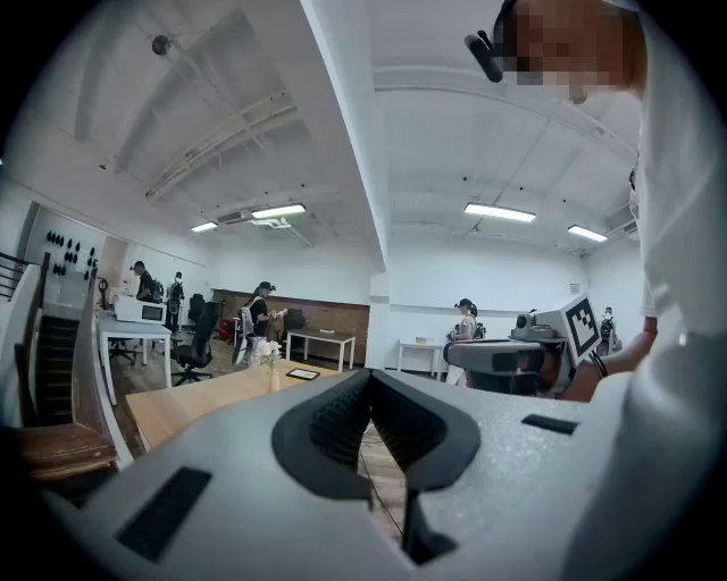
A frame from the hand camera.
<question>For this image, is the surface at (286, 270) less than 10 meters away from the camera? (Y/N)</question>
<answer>Y</answer>
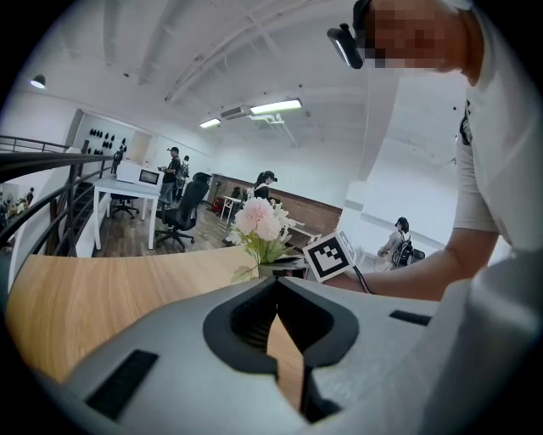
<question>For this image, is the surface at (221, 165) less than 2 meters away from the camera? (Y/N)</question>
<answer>N</answer>
